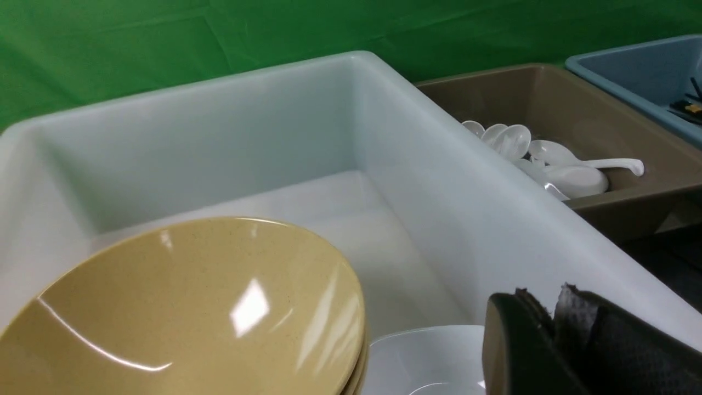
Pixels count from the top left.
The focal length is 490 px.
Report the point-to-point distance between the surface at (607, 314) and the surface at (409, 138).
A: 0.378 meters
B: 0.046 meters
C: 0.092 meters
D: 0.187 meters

A

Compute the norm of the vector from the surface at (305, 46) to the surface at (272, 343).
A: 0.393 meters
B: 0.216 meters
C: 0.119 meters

A

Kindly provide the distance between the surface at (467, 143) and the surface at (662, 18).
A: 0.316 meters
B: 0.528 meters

B

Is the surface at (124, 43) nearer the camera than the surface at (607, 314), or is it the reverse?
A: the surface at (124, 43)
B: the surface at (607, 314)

B

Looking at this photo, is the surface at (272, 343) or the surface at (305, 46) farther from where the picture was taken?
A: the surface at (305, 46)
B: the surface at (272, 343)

A

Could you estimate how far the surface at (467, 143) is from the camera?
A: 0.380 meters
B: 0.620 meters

A

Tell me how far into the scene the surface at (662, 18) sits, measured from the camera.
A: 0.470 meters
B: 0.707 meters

B

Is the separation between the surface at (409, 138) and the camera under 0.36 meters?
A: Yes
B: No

B

